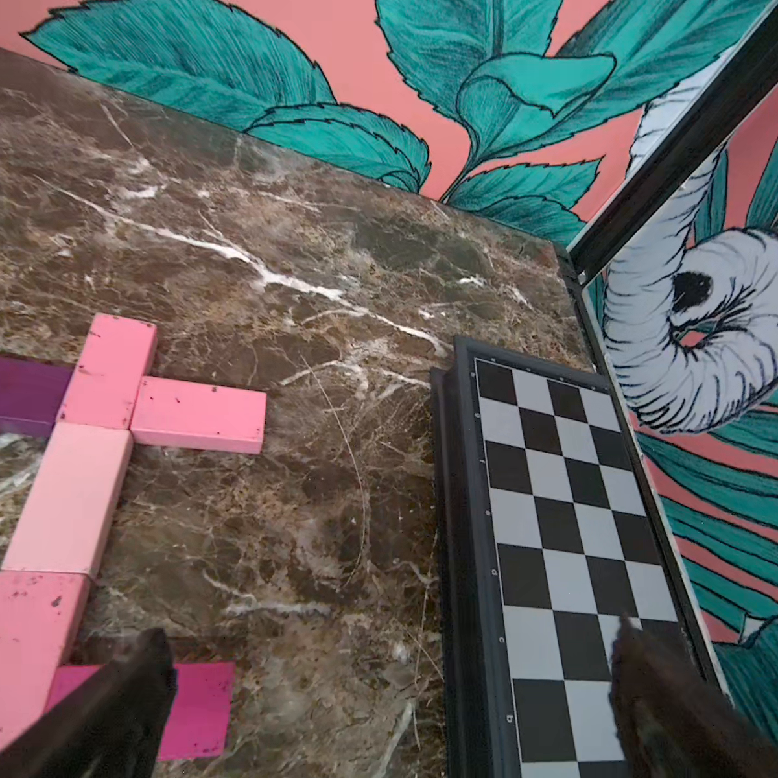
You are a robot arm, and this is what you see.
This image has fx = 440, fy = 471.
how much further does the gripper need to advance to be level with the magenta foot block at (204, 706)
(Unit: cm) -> 3.6
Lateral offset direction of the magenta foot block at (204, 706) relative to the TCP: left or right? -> left
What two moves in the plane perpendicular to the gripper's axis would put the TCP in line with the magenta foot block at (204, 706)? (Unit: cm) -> left: 7.0 and down: 8.2
